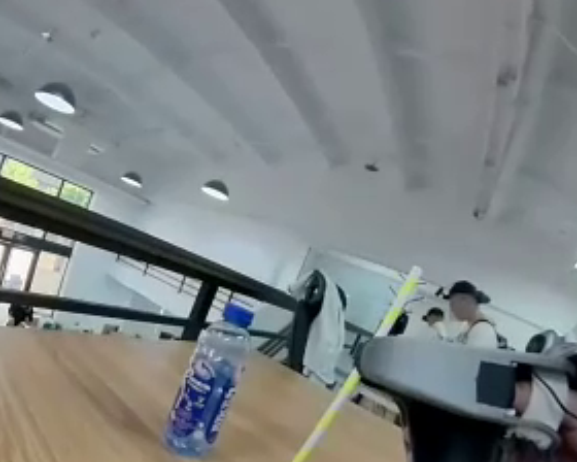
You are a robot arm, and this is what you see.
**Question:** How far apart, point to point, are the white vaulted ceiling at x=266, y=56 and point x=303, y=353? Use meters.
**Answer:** Around 3.858 m

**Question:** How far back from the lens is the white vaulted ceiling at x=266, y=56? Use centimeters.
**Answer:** Around 394.6 cm

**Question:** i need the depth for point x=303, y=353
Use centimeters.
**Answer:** Around 120.4 cm

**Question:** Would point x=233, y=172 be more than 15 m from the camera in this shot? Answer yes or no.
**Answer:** No

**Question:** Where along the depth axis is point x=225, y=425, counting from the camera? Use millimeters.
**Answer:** Around 447 mm

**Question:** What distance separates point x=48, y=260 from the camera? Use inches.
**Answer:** Around 247.3 in

